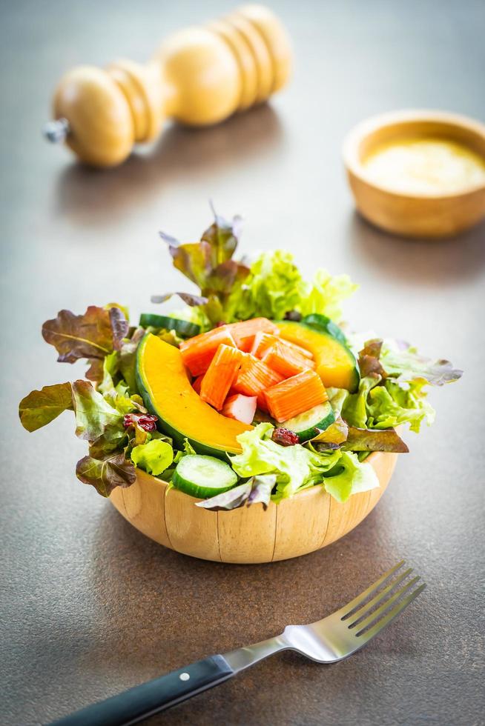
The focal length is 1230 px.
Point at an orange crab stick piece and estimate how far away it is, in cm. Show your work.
Location: (220, 375)
Edge pixels: (210, 403), (232, 346)
Span in pixels = √((232 - 210)² + (403 - 346)²) = 61 px
Actual span ≈ 3.4 cm
Distance from the camera = focal length × actual span / span in pixels = 1230 × 3.4 / 61 = 68.6 cm
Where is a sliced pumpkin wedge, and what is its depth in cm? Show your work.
Location: (182, 401)
Edge pixels: (138, 348), (224, 458)
Span in pixels = √((224 - 138)² + (458 - 348)²) = 140 px
Actual span ≈ 7.6 cm
Distance from the camera = focal length × actual span / span in pixels = 1230 × 7.6 / 140 = 66.8 cm
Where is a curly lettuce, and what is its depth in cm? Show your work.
Location: (301, 466)
Edge pixels: (230, 457), (378, 484)
Span in pixels = √((378 - 230)² + (484 - 457)²) = 150 px
Actual span ≈ 7.8 cm
Distance from the camera = focal length × actual span / span in pixels = 1230 × 7.8 / 150 = 64.0 cm
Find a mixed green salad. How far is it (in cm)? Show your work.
Location: (236, 384)
Edge pixels: (31, 393), (455, 378)
Span in pixels = √((455 - 31)² + (393 - 378)²) = 424 px
Actual span ≈ 23.7 cm
Distance from the camera = focal length × actual span / span in pixels = 1230 × 23.7 / 424 = 68.8 cm
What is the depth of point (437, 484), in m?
0.75
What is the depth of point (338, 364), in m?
0.70
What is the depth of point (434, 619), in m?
0.66
